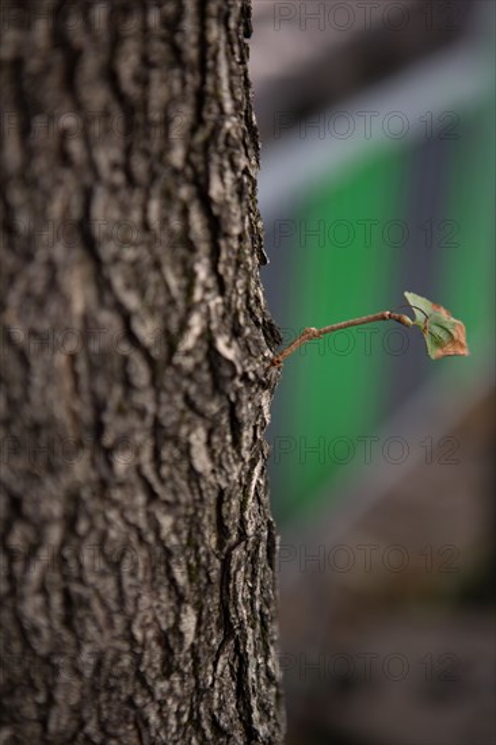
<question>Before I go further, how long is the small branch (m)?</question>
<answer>0.063m</answer>
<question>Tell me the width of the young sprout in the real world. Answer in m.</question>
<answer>0.030m</answer>
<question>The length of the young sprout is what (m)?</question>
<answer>0.084m</answer>
